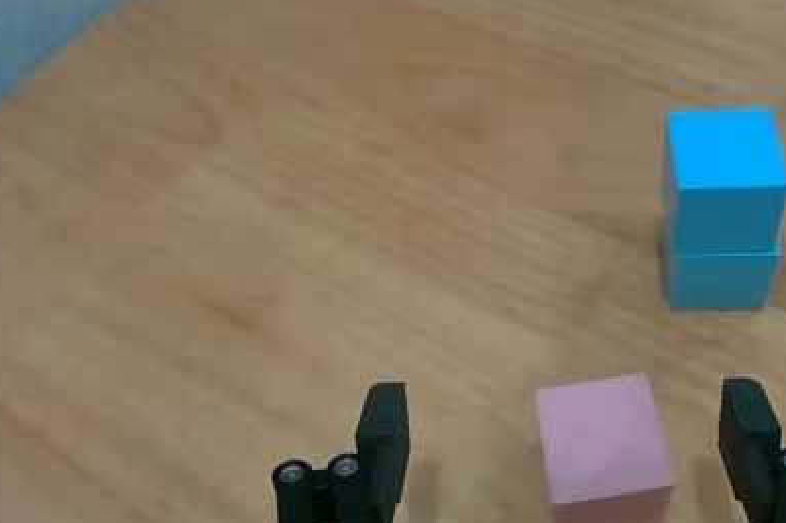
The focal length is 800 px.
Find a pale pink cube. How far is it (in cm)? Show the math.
Position in the image: (601, 450)
Edges: (545, 467), (667, 446)
Apparent span = sqrt((667 - 545)**2 + (467 - 446)**2) = 124 px
Real span ~ 3.0 cm
Distance from the camera = focal length * real span / apparent span = 800 * 3.0 / 124 = 19.4 cm
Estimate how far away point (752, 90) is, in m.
0.316
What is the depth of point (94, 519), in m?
0.221
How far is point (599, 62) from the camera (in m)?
0.333
